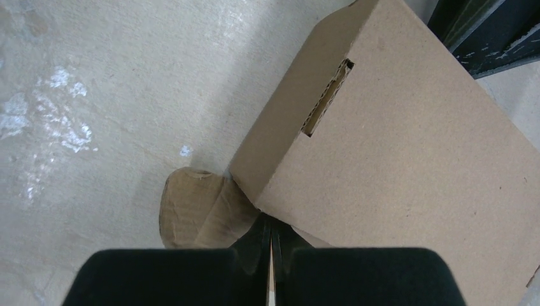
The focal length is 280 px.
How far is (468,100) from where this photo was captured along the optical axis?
118 millimetres

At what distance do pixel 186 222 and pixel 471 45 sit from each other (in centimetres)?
14.9

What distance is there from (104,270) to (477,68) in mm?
157

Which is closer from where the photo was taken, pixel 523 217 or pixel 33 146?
pixel 33 146

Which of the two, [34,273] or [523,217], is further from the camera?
[523,217]

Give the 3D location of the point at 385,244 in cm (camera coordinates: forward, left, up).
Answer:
(11.9, -4.8, -3.8)

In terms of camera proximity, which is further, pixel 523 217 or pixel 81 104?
pixel 523 217

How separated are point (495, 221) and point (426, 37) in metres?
0.103

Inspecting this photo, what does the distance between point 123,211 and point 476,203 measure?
0.562ft

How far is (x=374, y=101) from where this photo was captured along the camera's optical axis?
10.3cm

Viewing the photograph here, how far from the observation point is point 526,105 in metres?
0.206

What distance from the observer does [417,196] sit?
0.120m

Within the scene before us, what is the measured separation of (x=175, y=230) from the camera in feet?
0.422

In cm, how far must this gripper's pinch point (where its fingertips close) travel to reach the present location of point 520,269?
14.6

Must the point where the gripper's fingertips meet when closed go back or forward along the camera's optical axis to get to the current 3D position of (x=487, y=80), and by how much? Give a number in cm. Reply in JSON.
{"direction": "forward", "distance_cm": 4.2}

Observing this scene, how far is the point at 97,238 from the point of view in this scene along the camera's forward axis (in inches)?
5.21

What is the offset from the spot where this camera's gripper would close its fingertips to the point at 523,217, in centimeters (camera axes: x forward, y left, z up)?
(0.1, -13.7, 0.3)

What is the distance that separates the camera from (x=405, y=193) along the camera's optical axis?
0.117 metres

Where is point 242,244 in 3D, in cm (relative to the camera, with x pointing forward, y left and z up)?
(9.0, 1.1, -2.9)

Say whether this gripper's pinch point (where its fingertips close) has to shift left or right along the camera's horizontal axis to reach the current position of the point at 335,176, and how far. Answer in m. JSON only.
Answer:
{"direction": "right", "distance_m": 0.025}

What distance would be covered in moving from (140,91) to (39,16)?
0.044 meters

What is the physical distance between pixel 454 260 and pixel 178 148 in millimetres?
148

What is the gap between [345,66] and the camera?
0.321 ft

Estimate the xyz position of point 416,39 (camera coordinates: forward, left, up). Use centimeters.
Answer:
(10.3, -5.4, 4.4)

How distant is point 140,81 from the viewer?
12.4 centimetres
